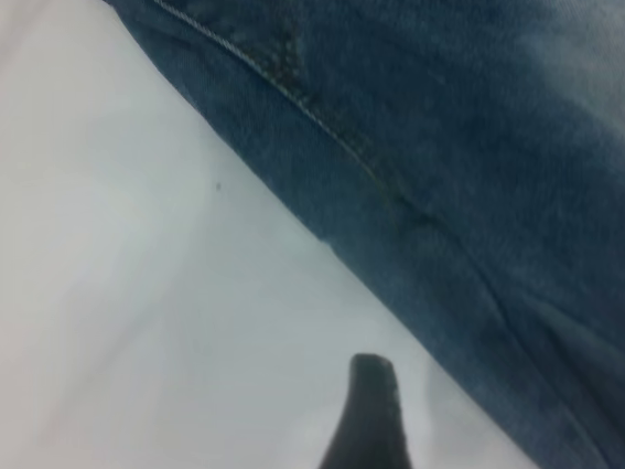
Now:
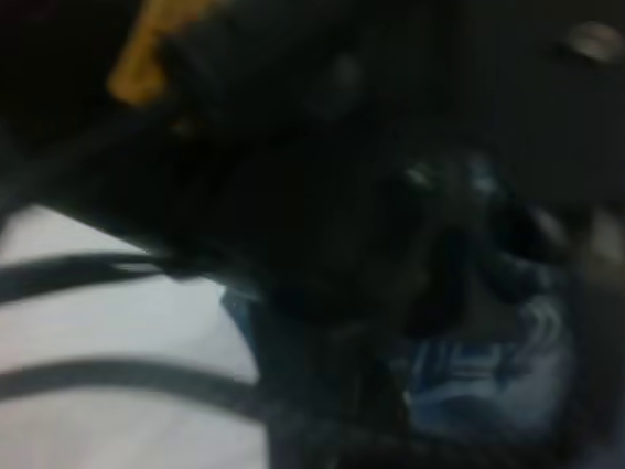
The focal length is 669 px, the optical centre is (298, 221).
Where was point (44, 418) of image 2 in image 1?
out of view
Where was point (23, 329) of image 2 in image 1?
out of view
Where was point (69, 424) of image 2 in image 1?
out of view
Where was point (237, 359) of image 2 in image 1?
[41, 406]
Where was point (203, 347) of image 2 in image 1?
out of view
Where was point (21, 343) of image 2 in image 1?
out of view
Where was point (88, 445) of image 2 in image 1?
out of view
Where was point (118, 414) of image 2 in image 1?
out of view
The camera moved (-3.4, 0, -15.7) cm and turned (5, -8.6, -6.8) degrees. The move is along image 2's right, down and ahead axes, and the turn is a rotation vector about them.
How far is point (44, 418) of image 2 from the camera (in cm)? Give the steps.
In image 1: out of view, so can't triangulate
Estimated depth ≈ 48.2 cm
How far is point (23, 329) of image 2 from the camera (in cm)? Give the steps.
In image 1: out of view, so can't triangulate
Estimated depth ≈ 51.4 cm
